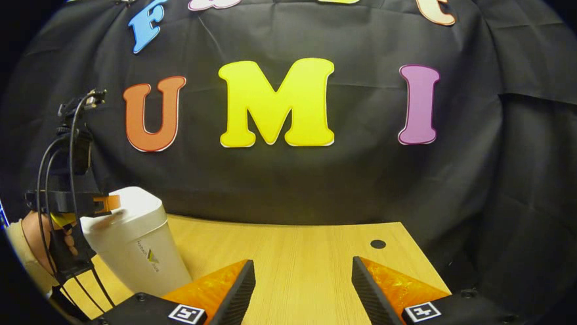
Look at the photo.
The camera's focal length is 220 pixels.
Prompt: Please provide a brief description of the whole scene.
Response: A light wooden table stands before a black fabric backdrop decorated with colourful letters, including a row that spells UMI. A white container is tilted on the left beside a dark device with cables, and a hand is partly visible there. Two gripper fingers with orange parts and square black-and-white markers extend into the view from the bottom.

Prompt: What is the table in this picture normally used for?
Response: A table is normally used for placing objects on or working at.

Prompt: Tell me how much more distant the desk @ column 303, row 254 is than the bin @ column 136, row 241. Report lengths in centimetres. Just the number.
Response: 31.0

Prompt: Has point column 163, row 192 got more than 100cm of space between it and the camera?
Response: Nope

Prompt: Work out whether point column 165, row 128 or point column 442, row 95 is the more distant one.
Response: point column 165, row 128

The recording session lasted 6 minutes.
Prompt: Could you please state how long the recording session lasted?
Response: The recording session lasted 6 minutes.

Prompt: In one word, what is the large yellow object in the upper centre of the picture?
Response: Letter

